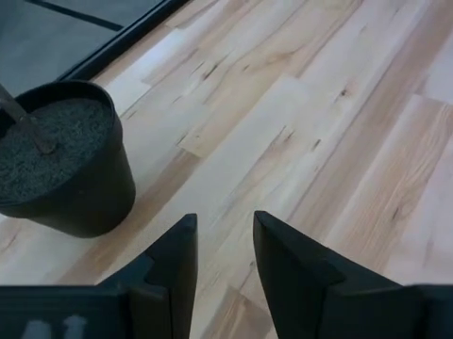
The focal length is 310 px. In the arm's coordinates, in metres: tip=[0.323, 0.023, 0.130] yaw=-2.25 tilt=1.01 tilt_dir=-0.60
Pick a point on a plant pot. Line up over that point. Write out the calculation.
Plant pot: pixel (84, 206)
Spot straight below the gripper: (236, 316)
Gap right in the picture ≈ -0.105 m
Gap up in the picture ≈ 0.066 m
Picture right, in the arm's axes = (cos(yaw), sin(yaw)) = (cos(-2.25), sin(-2.25)) = (-0.628, -0.778)
Picture up, in the arm's axes = (-sin(yaw), cos(yaw)) = (0.778, -0.628)
Move = gap right × picture right + gap up × picture up = -0.105 × (-0.628, -0.778) + 0.066 × (0.778, -0.628) = (0.117, 0.040) m
Goal = tip + move = (0.323, 0.023) + (0.117, 0.040) = (0.440, 0.063) m
Distance to move = √(0.117² + 0.040²) = 0.124 m
Lined up already (within 0.02 m)? 0.124 ≥ 0.02, so no
